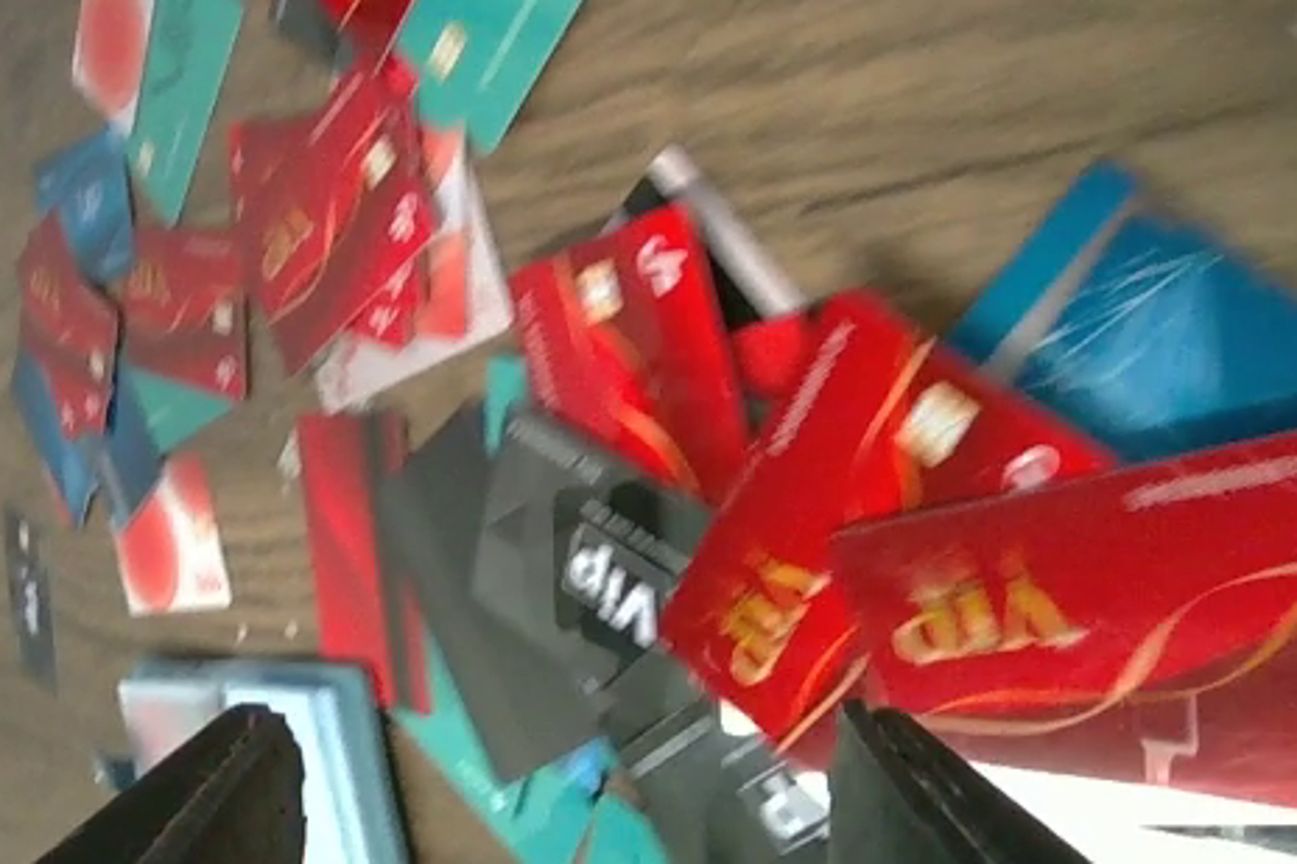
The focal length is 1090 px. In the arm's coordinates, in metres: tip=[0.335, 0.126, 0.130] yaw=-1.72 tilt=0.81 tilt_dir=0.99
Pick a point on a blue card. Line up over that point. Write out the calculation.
Blue card: pixel (1122, 320)
Where the gripper would land: (1035, 534)
Error right in the picture ~ 0.008 m
Error up in the picture ~ 0.034 m
Picture right, in the arm's axes = (cos(yaw), sin(yaw)) = (cos(-1.72), sin(-1.72)) = (-0.149, -0.989)
Picture up, in the arm's axes = (-sin(yaw), cos(yaw)) = (0.989, -0.149)
Move = error right * picture right + error up * picture up = 0.008 * (-0.149, -0.989) + 0.034 * (0.989, -0.149) = (0.032, -0.013) m
New position = tip + move = (0.335, 0.126) + (0.032, -0.013) = (0.367, 0.113) m
Distance to move = sqrt(0.032**2 + (-0.013)**2) = 0.035 m
Already lined up (within 0.02 m)? 0.035 >= 0.02, so no
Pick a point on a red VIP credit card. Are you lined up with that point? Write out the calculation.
Red VIP credit card: pixel (1208, 622)
Where the gripper would land: (1035, 534)
Error right in the picture ~ 0.025 m
Error up in the picture ~ -0.008 m
Picture right, in the arm's axes = (cos(yaw), sin(yaw)) = (cos(-1.72), sin(-1.72)) = (-0.149, -0.989)
Picture up, in the arm's axes = (-sin(yaw), cos(yaw)) = (0.989, -0.149)
Move = error right * picture right + error up * picture up = 0.025 * (-0.149, -0.989) + (-0.008) * (0.989, -0.149) = (-0.012, -0.024) m
New position = tip + move = (0.335, 0.126) + (-0.012, -0.024) = (0.323, 0.102) m
Distance to move = sqrt((-0.012)**2 + (-0.024)**2) = 0.027 m
Lined up (within 0.02 m)? 0.027 >= 0.02, so no
